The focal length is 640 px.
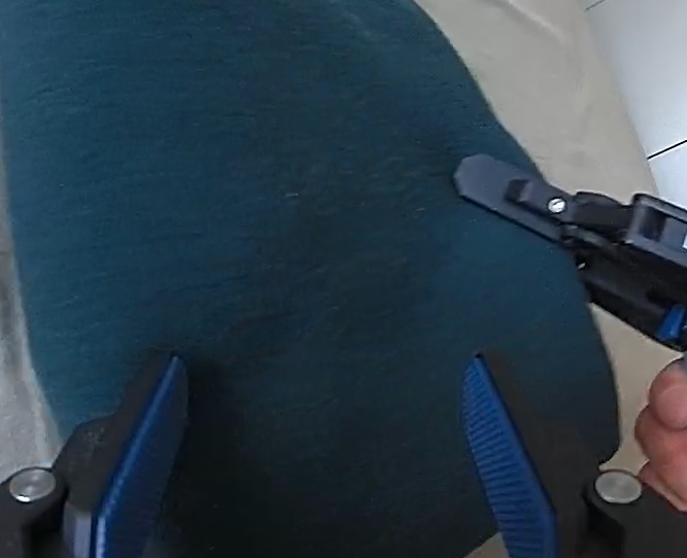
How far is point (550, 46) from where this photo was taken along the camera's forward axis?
0.646 meters

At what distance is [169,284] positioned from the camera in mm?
143

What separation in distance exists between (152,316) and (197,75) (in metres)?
0.066

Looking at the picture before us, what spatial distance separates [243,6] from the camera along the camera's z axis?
0.562 ft

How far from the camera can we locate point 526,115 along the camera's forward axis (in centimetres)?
51.0

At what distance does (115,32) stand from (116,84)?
0.62 inches

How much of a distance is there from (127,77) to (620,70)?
5.371ft

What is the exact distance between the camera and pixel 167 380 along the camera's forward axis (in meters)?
0.111

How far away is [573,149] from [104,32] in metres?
0.520

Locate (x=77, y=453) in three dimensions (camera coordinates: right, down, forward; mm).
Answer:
(-39, 27, 86)

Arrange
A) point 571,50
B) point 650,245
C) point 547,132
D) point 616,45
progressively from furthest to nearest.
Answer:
point 616,45 → point 571,50 → point 547,132 → point 650,245

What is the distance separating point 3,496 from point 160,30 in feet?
0.415

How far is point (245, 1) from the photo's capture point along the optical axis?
17.2cm

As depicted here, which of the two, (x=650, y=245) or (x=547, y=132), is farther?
(x=547, y=132)

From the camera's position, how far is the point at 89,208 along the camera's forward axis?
13.8cm

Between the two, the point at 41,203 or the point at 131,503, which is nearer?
the point at 131,503

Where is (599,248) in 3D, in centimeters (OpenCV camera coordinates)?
(9.9, -1.0, 23.0)

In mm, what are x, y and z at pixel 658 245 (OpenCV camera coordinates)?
(109, -9, 198)

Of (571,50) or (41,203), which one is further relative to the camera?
(571,50)

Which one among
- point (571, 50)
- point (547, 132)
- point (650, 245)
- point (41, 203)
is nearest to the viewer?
point (41, 203)

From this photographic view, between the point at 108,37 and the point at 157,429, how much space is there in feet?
0.339

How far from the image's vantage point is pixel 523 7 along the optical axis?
62.3 cm

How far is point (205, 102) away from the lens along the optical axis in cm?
15.8
